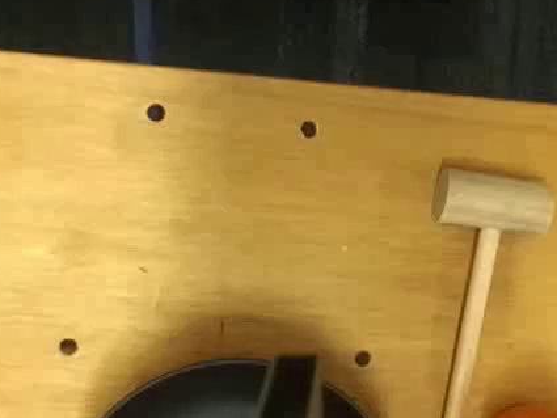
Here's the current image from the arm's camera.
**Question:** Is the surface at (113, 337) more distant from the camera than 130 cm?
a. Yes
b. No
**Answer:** b

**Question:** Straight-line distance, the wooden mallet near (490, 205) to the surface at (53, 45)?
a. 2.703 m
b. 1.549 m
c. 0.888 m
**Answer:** c

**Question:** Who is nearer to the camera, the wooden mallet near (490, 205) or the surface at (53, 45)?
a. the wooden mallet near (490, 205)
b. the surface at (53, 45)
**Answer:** a

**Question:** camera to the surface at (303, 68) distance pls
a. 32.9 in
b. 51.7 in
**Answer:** b

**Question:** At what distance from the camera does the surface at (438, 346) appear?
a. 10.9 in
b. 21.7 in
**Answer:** b

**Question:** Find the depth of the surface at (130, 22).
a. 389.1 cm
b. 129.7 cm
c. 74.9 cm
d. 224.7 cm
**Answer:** b

